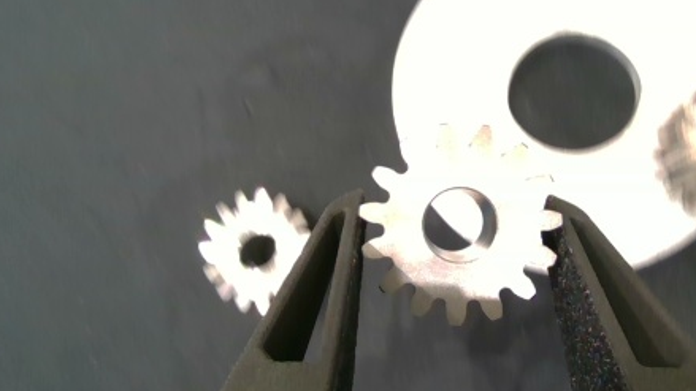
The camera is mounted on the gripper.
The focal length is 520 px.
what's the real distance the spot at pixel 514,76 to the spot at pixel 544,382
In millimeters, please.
121 mm
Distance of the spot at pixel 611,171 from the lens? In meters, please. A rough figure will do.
0.18 m
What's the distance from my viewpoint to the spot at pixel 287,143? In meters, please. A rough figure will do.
0.22 m
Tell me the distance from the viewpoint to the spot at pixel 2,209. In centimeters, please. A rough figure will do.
24 cm
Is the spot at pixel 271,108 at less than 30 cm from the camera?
yes
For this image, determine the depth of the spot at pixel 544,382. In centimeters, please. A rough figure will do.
18 cm
